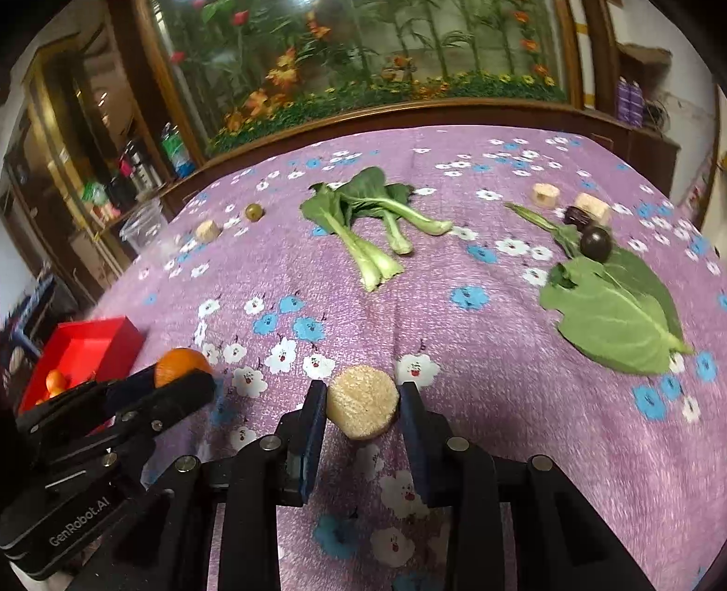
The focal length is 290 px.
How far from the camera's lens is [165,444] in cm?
13.7

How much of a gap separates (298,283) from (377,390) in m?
0.129

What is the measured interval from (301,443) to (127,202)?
1.840m

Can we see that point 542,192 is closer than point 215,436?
No

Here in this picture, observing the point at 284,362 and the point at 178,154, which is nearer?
the point at 284,362

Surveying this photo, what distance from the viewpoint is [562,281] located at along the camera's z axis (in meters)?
0.152

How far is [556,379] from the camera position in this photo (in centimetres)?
11.8

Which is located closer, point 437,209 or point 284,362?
point 284,362

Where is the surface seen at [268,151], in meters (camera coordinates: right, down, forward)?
(-0.422, -0.656, 1.118)

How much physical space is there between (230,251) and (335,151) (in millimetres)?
298

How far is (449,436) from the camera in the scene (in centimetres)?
8.1

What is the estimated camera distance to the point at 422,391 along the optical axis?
0.443ft

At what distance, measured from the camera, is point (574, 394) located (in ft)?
0.359

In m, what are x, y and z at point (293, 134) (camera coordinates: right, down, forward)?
(-0.294, -0.686, 1.049)

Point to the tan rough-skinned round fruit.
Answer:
(363,403)

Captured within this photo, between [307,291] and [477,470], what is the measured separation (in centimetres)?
17.1

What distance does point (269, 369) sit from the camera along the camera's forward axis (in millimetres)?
165

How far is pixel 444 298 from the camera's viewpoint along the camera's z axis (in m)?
0.173
